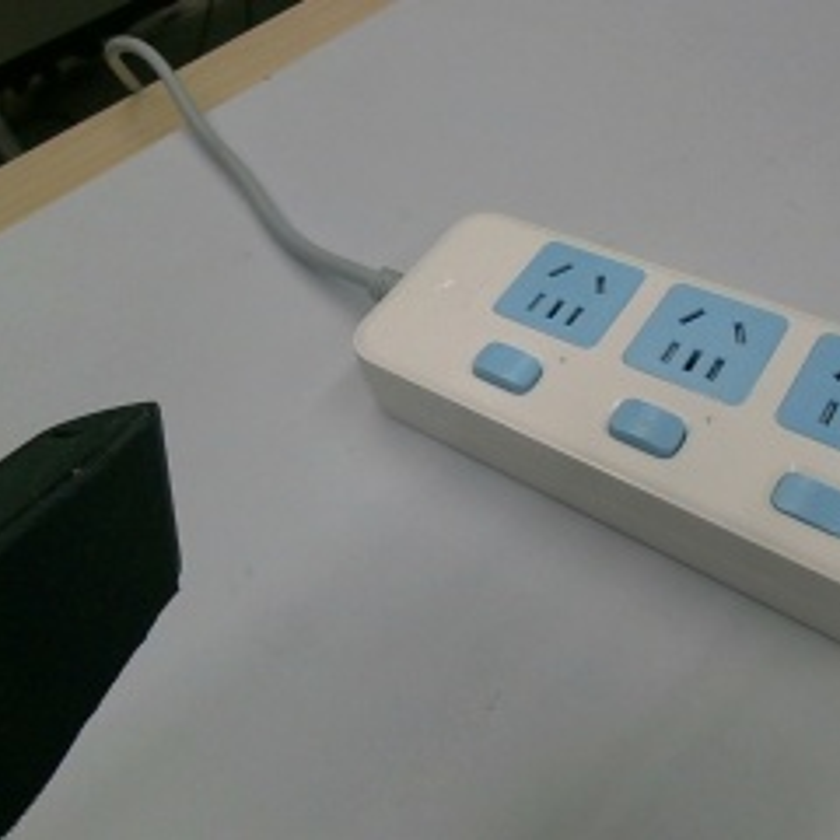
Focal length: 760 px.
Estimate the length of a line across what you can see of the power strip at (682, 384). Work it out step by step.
Physical span ≈ 7.6 cm
Edges: (627, 532), (720, 283)
Span in pixels = √((720 − 627)² + (532 − 283)²) = 266 px
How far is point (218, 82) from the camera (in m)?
0.386
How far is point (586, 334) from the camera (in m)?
0.211
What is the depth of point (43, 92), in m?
1.607
